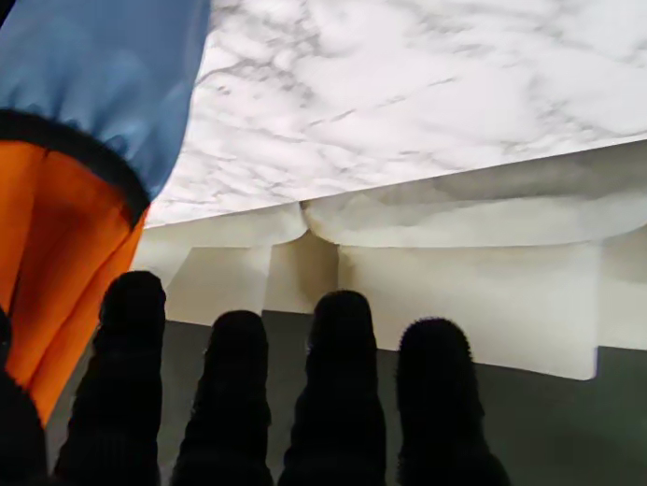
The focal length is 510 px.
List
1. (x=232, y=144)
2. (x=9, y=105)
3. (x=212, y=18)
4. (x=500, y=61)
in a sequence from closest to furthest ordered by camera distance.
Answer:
(x=9, y=105) → (x=212, y=18) → (x=500, y=61) → (x=232, y=144)

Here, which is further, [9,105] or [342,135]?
[342,135]

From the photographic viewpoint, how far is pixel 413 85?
1.117ft

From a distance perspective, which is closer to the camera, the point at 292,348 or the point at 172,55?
the point at 172,55

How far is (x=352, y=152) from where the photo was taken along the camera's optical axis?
0.442 meters

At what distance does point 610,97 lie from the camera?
353 millimetres

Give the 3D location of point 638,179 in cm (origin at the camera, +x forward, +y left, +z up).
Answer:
(60.0, -30.8, 6.3)

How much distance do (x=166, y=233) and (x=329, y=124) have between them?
0.614 m

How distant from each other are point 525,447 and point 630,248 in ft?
0.768

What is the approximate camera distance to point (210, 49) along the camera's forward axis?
298 millimetres

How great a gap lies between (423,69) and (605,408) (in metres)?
0.439

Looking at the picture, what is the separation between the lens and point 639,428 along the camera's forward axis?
570mm

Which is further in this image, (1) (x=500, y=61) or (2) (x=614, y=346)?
(2) (x=614, y=346)

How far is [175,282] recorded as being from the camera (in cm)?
91.3

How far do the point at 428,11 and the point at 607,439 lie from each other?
490 mm

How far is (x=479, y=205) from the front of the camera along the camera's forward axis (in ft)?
2.218

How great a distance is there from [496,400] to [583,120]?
362 millimetres

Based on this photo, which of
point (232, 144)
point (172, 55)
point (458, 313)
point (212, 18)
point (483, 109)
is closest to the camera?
point (172, 55)

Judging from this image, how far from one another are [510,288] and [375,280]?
0.167 m

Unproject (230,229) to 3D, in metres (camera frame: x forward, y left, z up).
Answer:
(0.850, 0.158, 0.023)

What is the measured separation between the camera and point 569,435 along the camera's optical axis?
1.937ft

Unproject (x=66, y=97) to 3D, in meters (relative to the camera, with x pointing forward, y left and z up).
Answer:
(0.154, 0.083, 0.048)

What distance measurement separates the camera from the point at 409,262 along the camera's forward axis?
0.727 metres
